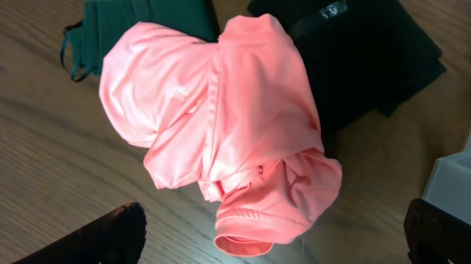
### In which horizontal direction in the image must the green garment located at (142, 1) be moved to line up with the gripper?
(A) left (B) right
(B)

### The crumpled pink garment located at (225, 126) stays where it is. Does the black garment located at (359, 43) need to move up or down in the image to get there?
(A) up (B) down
(B)

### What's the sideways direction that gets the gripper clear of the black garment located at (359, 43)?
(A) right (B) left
(B)

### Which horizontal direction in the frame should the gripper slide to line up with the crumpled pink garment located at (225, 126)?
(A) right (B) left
(B)

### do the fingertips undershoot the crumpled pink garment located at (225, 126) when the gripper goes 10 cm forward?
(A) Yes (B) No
(A)

